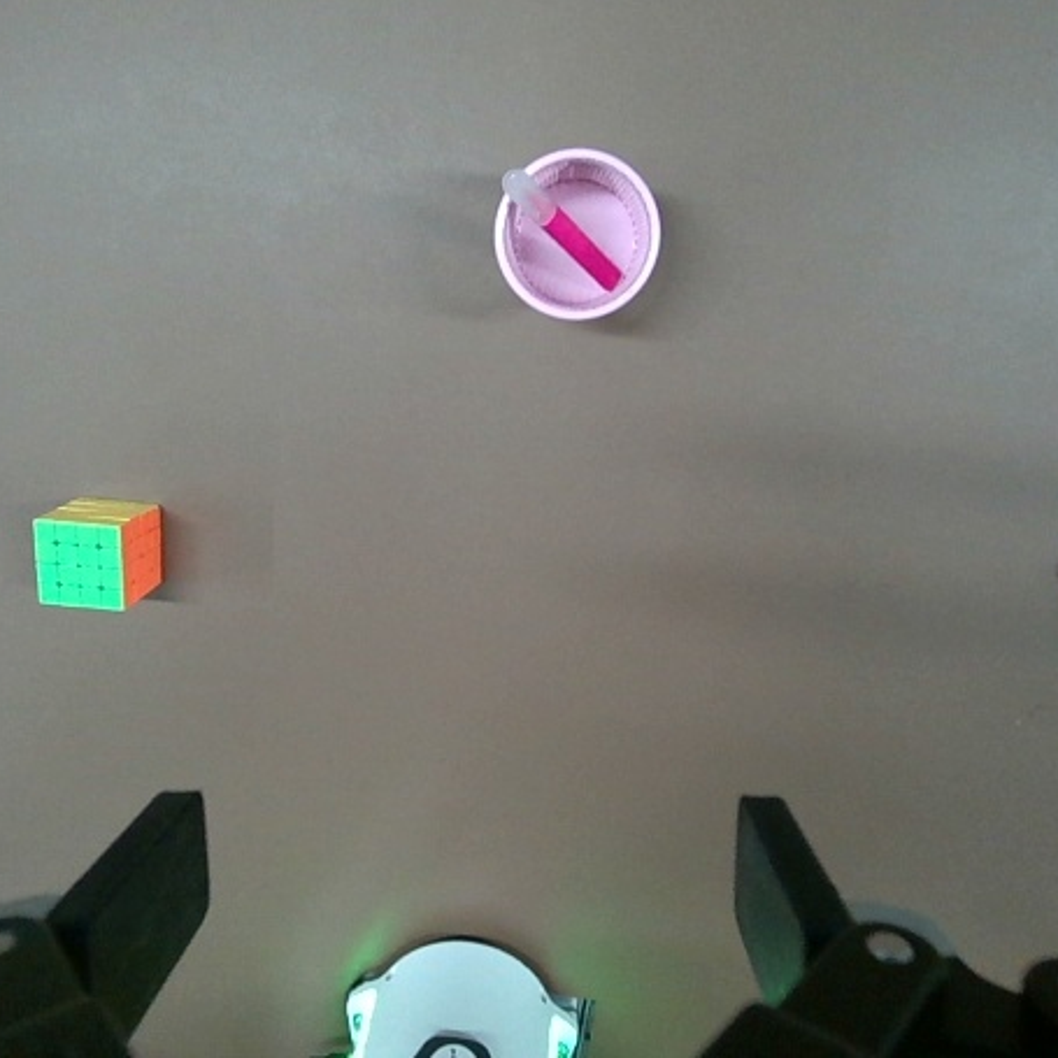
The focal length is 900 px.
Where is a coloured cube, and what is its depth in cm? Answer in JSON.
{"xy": [98, 547], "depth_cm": 58.7}
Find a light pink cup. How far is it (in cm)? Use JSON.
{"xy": [596, 198], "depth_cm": 56.6}
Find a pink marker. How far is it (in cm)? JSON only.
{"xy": [524, 191], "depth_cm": 47.0}
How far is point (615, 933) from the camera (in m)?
0.712
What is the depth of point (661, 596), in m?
0.639
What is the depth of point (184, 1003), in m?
0.748
